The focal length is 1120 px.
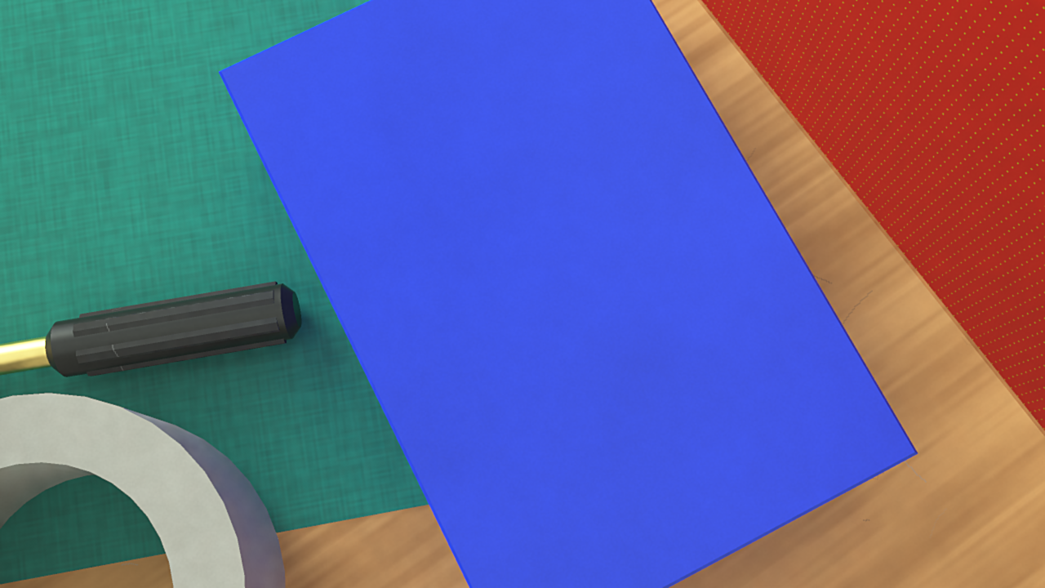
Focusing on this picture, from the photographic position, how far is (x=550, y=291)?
29.6 cm

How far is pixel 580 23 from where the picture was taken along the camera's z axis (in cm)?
31.2

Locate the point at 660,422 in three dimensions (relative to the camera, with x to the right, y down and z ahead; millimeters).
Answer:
(35, 33, 288)

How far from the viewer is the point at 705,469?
28.5 centimetres

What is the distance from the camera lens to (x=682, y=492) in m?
0.284

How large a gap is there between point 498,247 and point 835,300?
0.118 m

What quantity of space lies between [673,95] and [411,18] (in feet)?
0.249

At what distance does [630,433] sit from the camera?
11.32 inches

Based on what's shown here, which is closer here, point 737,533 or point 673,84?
point 737,533

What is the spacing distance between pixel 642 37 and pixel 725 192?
0.163ft

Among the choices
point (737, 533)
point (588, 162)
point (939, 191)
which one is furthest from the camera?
point (939, 191)

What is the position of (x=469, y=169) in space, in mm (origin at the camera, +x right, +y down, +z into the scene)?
(-14, -34, 304)

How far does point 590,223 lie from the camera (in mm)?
300

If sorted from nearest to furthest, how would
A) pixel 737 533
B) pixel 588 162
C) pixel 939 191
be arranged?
pixel 737 533
pixel 588 162
pixel 939 191

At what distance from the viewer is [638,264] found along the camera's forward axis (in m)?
0.297

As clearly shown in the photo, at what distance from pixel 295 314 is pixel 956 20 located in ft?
2.063

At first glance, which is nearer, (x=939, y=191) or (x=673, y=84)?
(x=673, y=84)

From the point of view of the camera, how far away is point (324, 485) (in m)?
0.341

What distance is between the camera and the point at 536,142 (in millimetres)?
305

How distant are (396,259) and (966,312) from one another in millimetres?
881

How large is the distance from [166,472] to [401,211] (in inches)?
3.63

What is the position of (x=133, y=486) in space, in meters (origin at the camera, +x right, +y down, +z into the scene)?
(-0.102, 0.050, 0.294)

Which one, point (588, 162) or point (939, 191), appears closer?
point (588, 162)
